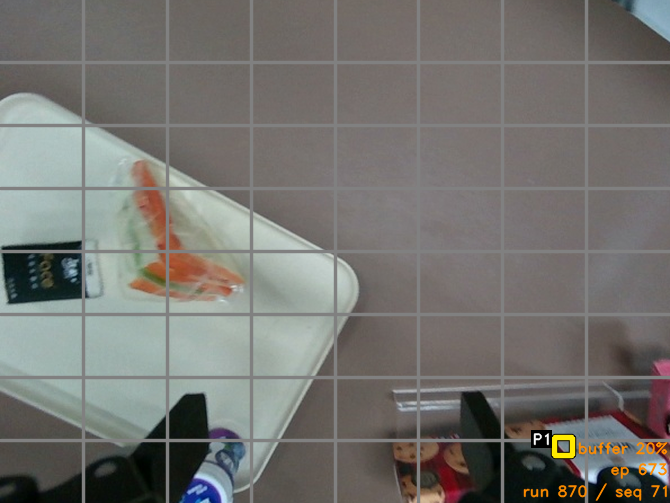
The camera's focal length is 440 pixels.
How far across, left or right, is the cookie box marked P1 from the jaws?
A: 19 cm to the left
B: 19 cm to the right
B
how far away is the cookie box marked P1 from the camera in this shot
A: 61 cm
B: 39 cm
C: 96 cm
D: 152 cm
B
